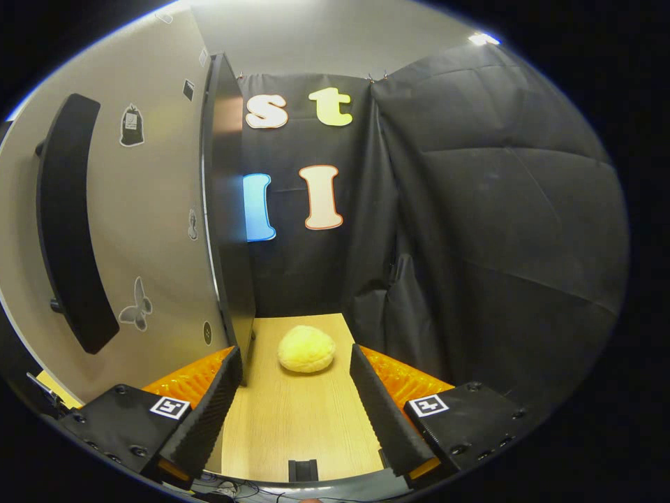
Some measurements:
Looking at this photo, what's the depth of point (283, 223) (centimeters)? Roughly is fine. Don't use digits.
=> eighty-nine centimetres
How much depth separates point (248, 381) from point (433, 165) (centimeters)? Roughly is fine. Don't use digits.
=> twenty-three centimetres
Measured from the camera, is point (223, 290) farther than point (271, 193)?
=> no
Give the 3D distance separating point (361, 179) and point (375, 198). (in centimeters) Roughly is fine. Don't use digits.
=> eleven centimetres
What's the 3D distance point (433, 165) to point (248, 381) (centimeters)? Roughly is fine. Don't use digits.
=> ninety-four centimetres
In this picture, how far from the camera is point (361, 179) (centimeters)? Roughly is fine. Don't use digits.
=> ninety-five centimetres
